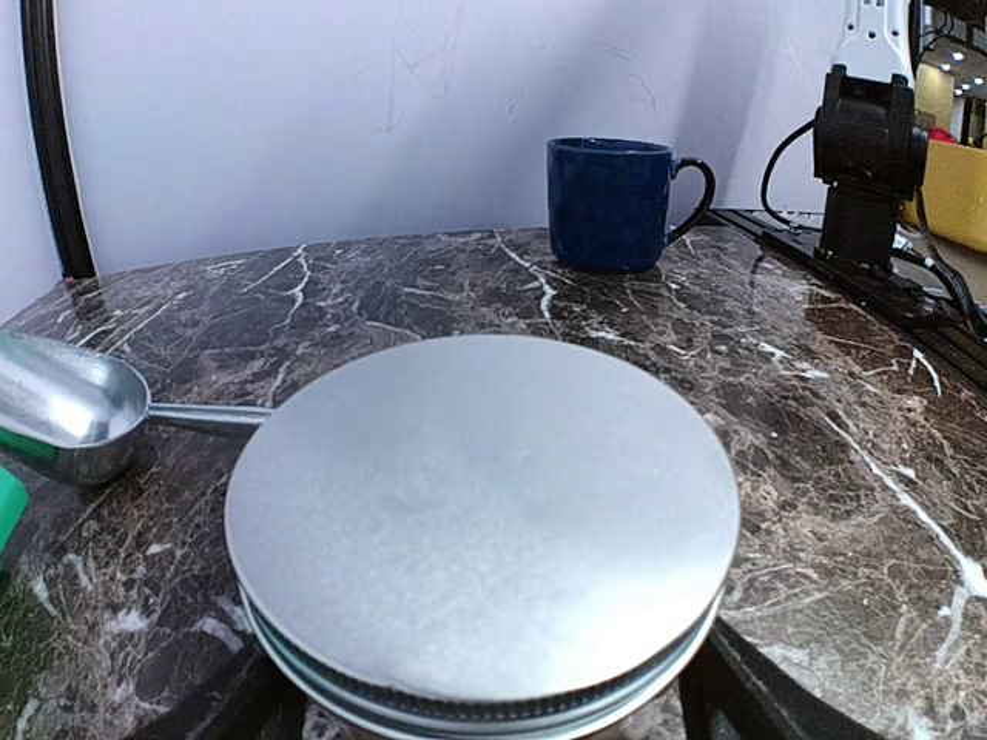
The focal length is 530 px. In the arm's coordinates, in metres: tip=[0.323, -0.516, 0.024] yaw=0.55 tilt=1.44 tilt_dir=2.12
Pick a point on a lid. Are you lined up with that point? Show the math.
Lid: at (488, 523)
Going straight down, the gripper lands at: (494, 652)
Error right in the image ≈ -0.001 m
Error up in the image ≈ -0.001 m
Image right, in the arm's axes = (cos(yaw), sin(yaw)) = (cos(0.55), sin(0.55)) = (0.853, 0.523)
Image up, in the arm's axes = (-sin(yaw), cos(yaw)) = (-0.523, 0.853)
Move = error right × image right + error up × image up = -0.001 × (0.853, 0.523) + (-0.001) × (-0.523, 0.853) = (0.000, -0.001) m
New position = tip + move = (0.323, -0.516) + (0.000, -0.001) = (0.323, -0.517) m
Distance to move = √(0.000² + (-0.001)²) = 0.001 m
Lined up (within 0.02 m)? 0.001 < 0.02, so yes
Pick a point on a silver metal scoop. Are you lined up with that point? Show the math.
Silver metal scoop: at (77, 407)
Going straight down, the gripper lands at: (494, 652)
Error right in the image ≈ -0.169 m
Error up in the image ≈ 0.088 m
Image right, in the arm's axes = (cos(yaw), sin(yaw)) = (cos(0.55), sin(0.55)) = (0.853, 0.523)
Image up, in the arm's axes = (-sin(yaw), cos(yaw)) = (-0.523, 0.853)
Move = error right × image right + error up × image up = -0.169 × (0.853, 0.523) + 0.088 × (-0.523, 0.853) = (-0.190, -0.013) m
New position = tip + move = (0.323, -0.516) + (-0.190, -0.013) = (0.133, -0.529) m
Distance to move = √((-0.190)² + (-0.013)²) = 0.190 m
Lined up (within 0.02 m)? 0.190 ≥ 0.02, so no
